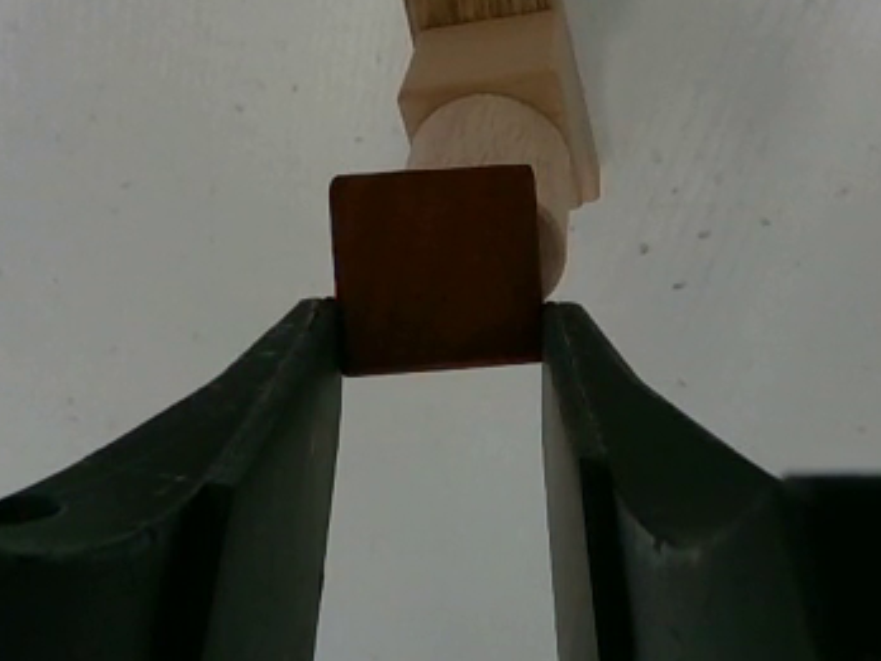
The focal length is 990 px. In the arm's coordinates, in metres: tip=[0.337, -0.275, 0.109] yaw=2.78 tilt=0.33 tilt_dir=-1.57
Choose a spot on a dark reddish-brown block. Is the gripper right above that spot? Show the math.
Dark reddish-brown block: at (434, 249)
Going straight down, the gripper lands at: (434, 365)
Gap right in the image ~ -0.002 m
Gap up in the image ~ 0.015 m
Image right, in the arm's axes = (cos(yaw), sin(yaw)) = (cos(2.78), sin(2.78)) = (-0.935, 0.354)
Image up, in the arm's axes = (-sin(yaw), cos(yaw)) = (-0.354, -0.935)
Move = gap right * image right + gap up * image up = -0.002 * (-0.935, 0.354) + 0.015 * (-0.354, -0.935) = (-0.003, -0.015) m
New position = tip + move = (0.337, -0.275) + (-0.003, -0.015) = (0.334, -0.290) m
Length of the move = sqrt((-0.003)**2 + (-0.015)**2) = 0.015 m
Lined up (within 0.02 m)? 0.015 < 0.02, so yes
